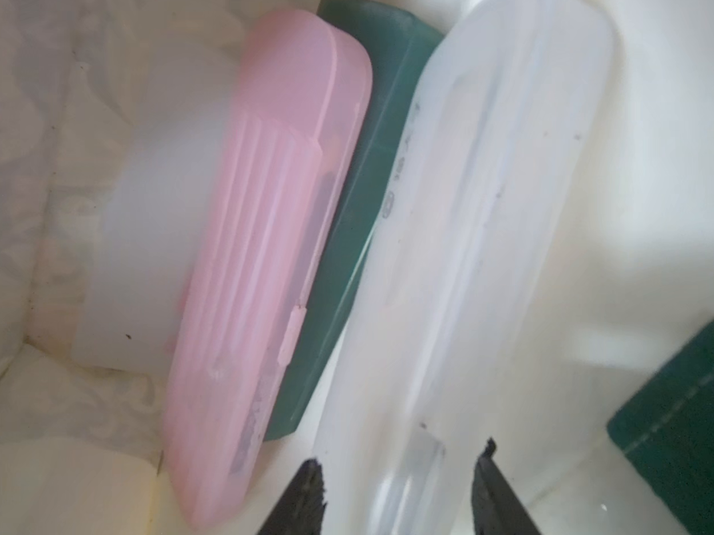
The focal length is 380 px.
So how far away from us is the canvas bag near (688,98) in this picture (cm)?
8.7 centimetres
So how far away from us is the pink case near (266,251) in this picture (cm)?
16.9 centimetres
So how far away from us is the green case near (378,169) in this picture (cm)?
15.8 centimetres
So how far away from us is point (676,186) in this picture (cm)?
8.8 centimetres
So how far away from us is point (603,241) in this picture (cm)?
10.2 centimetres
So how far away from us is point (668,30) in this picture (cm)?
9.0 centimetres
